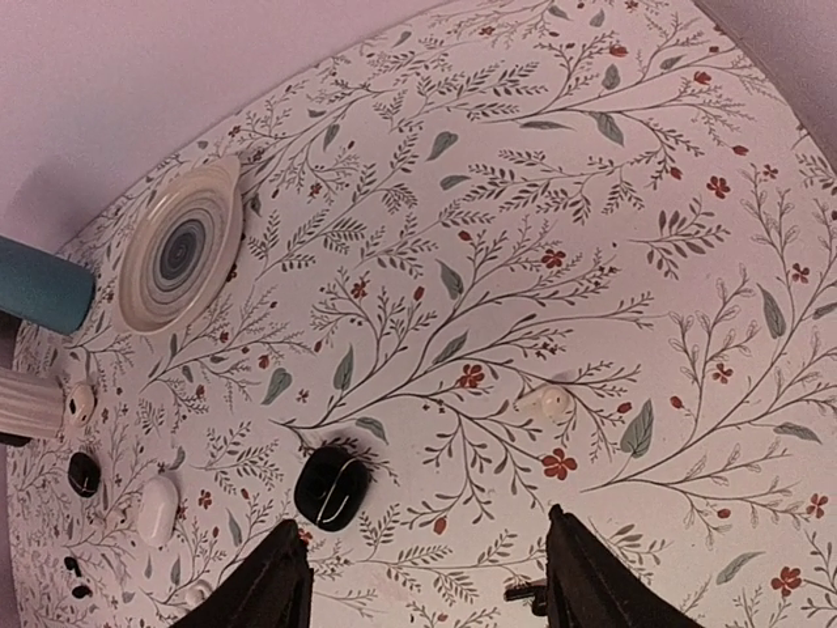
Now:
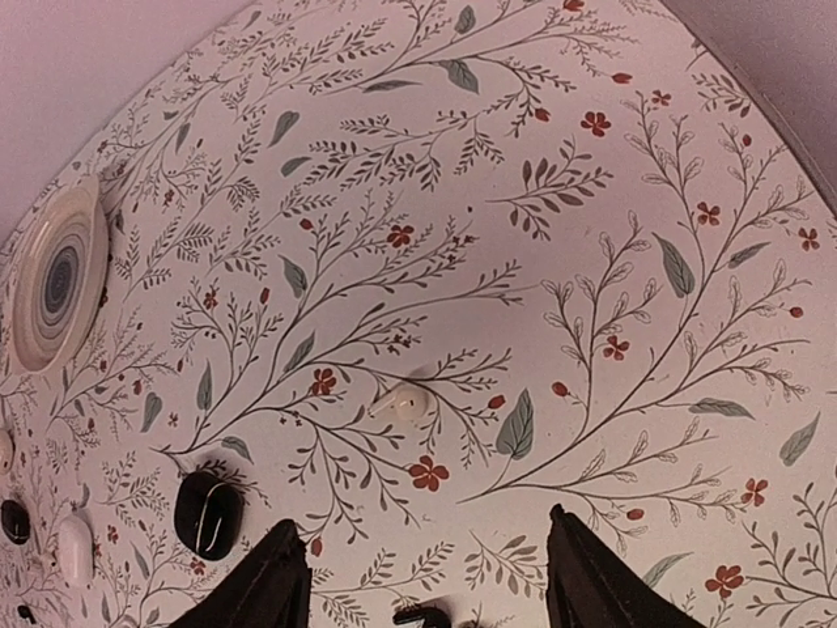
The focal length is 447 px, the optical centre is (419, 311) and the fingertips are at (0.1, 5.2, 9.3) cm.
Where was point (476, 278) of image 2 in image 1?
[617, 302]
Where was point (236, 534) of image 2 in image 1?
[357, 508]
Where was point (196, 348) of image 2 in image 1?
[339, 332]
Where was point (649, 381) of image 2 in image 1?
[745, 403]
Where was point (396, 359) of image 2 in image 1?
[542, 363]
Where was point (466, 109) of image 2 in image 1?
[613, 158]
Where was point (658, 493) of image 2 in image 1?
[743, 497]
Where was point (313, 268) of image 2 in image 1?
[470, 276]
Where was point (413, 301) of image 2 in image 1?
[562, 315]
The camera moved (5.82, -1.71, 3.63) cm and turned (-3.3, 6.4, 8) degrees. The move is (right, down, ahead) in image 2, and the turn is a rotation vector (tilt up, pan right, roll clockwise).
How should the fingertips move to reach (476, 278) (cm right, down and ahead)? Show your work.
In image 1: (617, 302)
Lens distortion: too large to triangulate
Depth by eye ≈ 22.3 cm
Right of the camera = (x - centre x) · depth / focal length = (476 - 419) · 22.3 / 447 = 2.8 cm
Down from the camera = (y - centre y) · depth / focal length = (278 - 311) · 22.3 / 447 = -1.6 cm
From the fingertips = (right, down, depth) - fingertips = (2.8, -1.6, 22.3) - (0.1, 5.2, 9.3) = (2.7, -6.8, 13.0) cm
Would closing now pinch that exact spot? no
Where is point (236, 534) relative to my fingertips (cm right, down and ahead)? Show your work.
In image 1: (357, 508)
Lens distortion: too large to triangulate
Depth by eye ≈ 22.9 cm
Right of the camera ≈ -11.0 cm
Down from the camera ≈ 13.3 cm
From the fingertips = (right, down, depth) - fingertips = (-11.0, 13.3, 22.9) - (0.1, 5.2, 9.3) = (-11.1, 8.1, 13.6) cm
Would closing now pinch that exact spot? no
